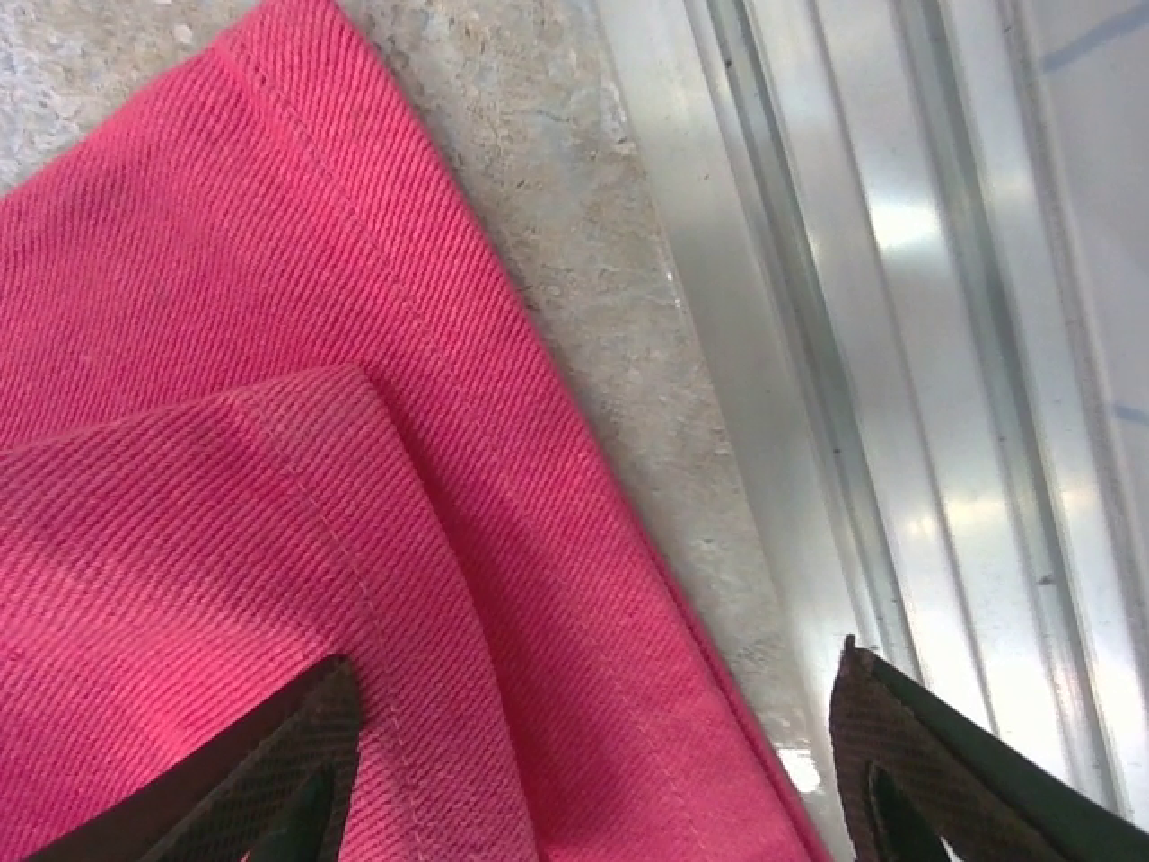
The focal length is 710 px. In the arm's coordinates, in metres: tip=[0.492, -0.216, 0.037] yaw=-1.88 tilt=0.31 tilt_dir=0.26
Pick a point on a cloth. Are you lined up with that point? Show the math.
Cloth: pixel (352, 466)
Where the gripper would land: (619, 610)
Gap right in the picture ≈ -0.033 m
Gap up in the picture ≈ 0.030 m
Picture right, in the arm's axes = (cos(yaw), sin(yaw)) = (cos(-1.88), sin(-1.88)) = (-0.304, -0.953)
Picture up, in the arm's axes = (-sin(yaw), cos(yaw)) = (0.953, -0.304)
Move = gap right × picture right + gap up × picture up = -0.033 × (-0.304, -0.953) + 0.030 × (0.953, -0.304) = (0.039, 0.022) m
Target = tip + move = (0.492, -0.216) + (0.039, 0.022) = (0.531, -0.194) m
Length of the move = √(0.039² + 0.022²) = 0.045 m
Lined up (within 0.02 m)? 0.045 ≥ 0.02, so no
